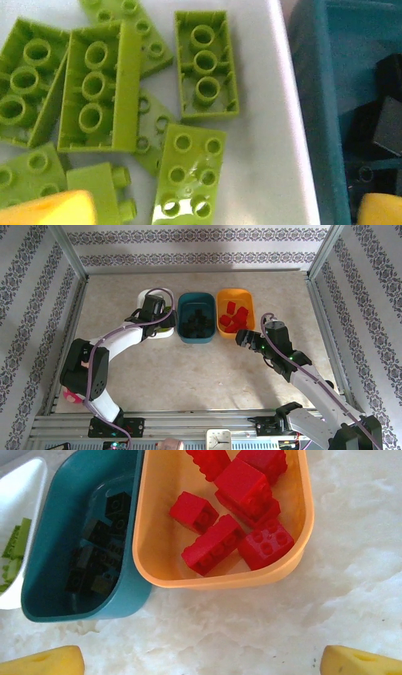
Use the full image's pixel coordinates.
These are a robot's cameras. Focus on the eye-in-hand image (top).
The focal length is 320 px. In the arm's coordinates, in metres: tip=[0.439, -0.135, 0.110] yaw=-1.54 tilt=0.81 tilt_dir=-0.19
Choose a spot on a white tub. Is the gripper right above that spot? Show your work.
White tub: at (278, 163)
Spot straight below the gripper: (195, 205)
Error right in the picture ≈ 0.034 m
Error up in the picture ≈ 0.019 m
Picture right, in the arm's axes = (cos(yaw), sin(yaw)) = (cos(-1.54), sin(-1.54)) = (0.031, -1.000)
Picture up, in the arm's axes = (-sin(yaw), cos(yaw)) = (1.000, 0.031)
Move = error right · picture right + error up · picture up = 0.034 · (0.031, -1.000) + 0.019 · (1.000, 0.031) = (0.020, -0.033) m
Target = tip + move = (0.439, -0.135) + (0.020, -0.033) = (0.459, -0.168) m
Length of the move = √(0.020² + (-0.033)²) = 0.039 m
Lined up (within 0.02 m)? 0.039 ≥ 0.02, so no
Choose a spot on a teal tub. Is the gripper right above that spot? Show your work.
Teal tub: at (334, 3)
Spot straight below the gripper: (195, 205)
Error right in the picture ≈ 0.098 m
Error up in the picture ≈ 0.140 m
Picture right, in the arm's axes = (cos(yaw), sin(yaw)) = (cos(-1.54), sin(-1.54)) = (0.031, -1.000)
Picture up, in the arm's axes = (-sin(yaw), cos(yaw)) = (1.000, 0.031)
Move = error right · picture right + error up · picture up = 0.098 · (0.031, -1.000) + 0.140 · (1.000, 0.031) = (0.143, -0.094) m
Target = tip + move = (0.439, -0.135) + (0.143, -0.094) = (0.582, -0.229) m
Length of the move = √(0.143² + (-0.094)²) = 0.171 m
Lined up (within 0.02 m)? 0.171 ≥ 0.02, so no
